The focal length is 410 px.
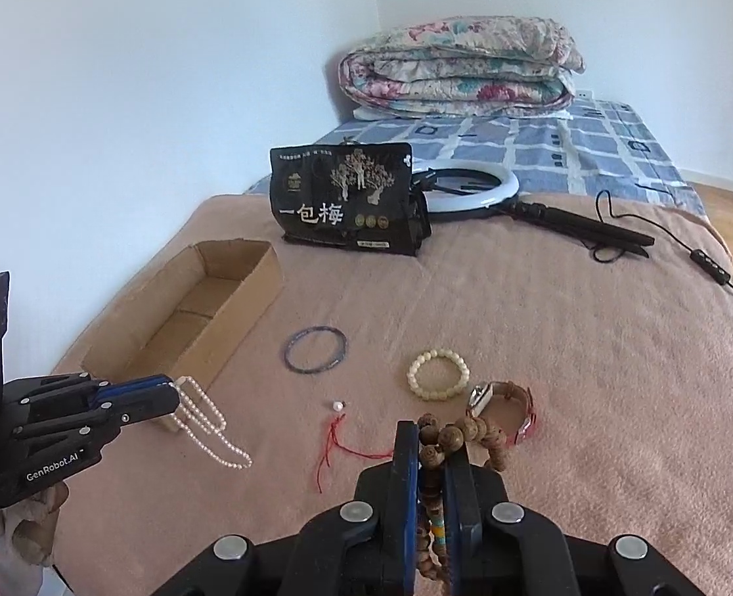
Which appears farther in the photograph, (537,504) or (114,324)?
(114,324)

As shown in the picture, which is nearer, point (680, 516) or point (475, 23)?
point (680, 516)

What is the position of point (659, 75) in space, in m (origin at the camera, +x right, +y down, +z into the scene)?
(1.095, -0.916, 1.098)

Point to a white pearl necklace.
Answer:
[209, 430]

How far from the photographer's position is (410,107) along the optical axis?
3.845 ft

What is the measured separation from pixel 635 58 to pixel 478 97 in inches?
29.94

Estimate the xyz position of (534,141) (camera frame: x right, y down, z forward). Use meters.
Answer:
(0.401, -0.395, 0.886)

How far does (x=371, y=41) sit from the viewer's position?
1.07 meters

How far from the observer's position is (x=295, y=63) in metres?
1.03

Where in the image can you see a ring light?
(471, 190)

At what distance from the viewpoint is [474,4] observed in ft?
4.09

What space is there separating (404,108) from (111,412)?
1.21 m

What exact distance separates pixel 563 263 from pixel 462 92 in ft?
2.80

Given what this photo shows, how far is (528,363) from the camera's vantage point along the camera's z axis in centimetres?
35.7

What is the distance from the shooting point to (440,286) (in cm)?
47.7

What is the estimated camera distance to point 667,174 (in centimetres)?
68.6

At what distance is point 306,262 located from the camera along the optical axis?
1.900ft

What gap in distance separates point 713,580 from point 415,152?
94.1 centimetres

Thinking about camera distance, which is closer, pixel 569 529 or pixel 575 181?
pixel 569 529
